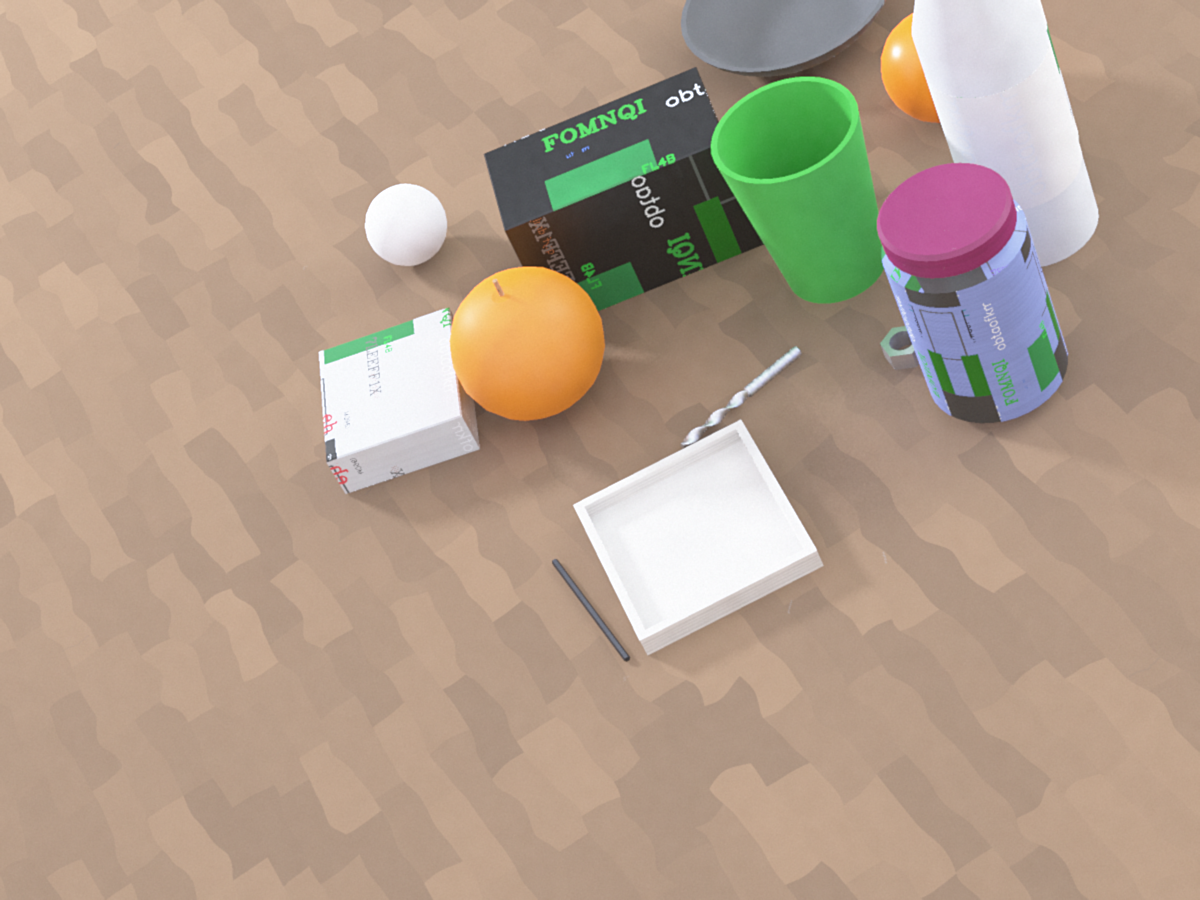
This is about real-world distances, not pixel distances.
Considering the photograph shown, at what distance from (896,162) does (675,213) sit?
0.126 metres

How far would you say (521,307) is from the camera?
4.484 ft

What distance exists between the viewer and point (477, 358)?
1370 mm

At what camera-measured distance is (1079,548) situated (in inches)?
48.87

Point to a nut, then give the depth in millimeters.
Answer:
(896, 355), 1345 millimeters

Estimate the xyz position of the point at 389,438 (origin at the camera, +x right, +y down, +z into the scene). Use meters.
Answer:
(-0.107, -0.006, 1.402)

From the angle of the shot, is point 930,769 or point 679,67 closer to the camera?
point 930,769

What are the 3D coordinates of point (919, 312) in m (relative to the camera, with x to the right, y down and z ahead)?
(0.145, -0.063, 1.258)

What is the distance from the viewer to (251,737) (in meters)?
1.335

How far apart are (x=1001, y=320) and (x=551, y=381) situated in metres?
0.237

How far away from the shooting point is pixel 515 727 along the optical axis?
1.283m

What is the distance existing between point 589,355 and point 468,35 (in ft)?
1.146

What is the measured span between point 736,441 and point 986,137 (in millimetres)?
190

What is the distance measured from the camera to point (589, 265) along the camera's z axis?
143.0 centimetres

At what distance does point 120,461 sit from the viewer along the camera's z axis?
4.930 feet

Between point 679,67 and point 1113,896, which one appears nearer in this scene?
point 1113,896

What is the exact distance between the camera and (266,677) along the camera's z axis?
1.358m

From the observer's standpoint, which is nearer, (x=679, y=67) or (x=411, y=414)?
(x=411, y=414)
